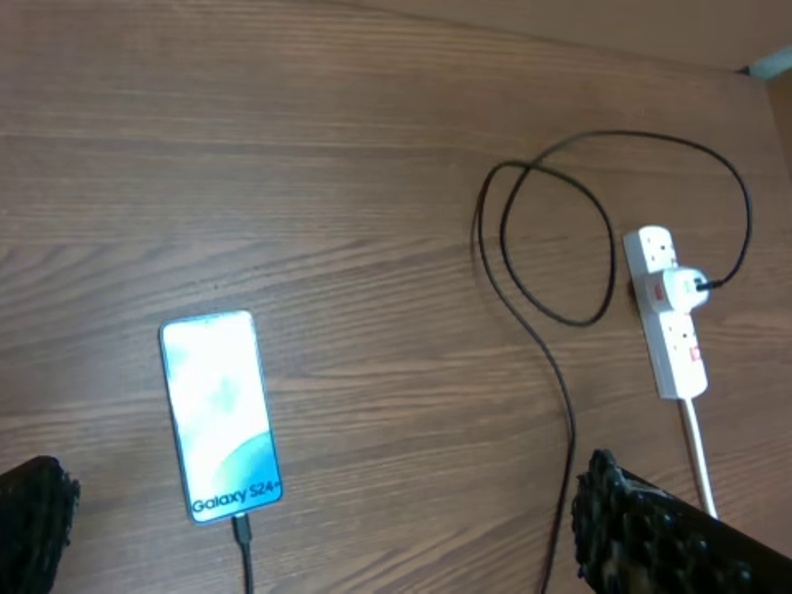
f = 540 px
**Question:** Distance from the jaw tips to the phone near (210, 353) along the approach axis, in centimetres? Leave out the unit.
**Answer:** 29.7

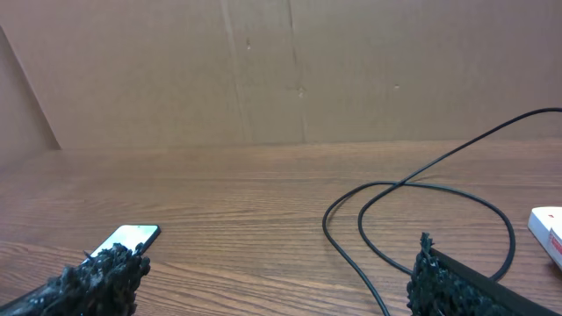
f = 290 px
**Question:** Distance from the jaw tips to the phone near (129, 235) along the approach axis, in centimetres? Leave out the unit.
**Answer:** 26.1

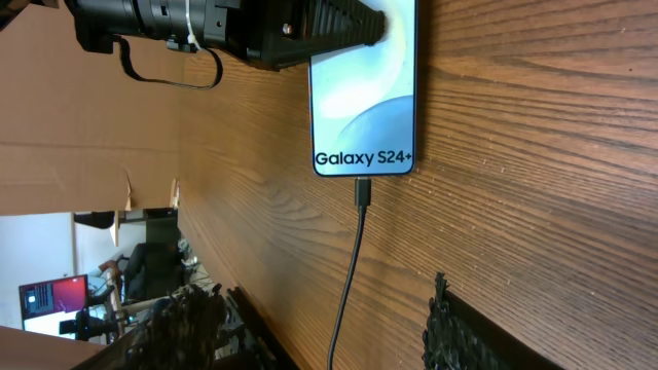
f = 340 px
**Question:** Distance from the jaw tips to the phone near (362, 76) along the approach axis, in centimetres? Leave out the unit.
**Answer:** 16.7

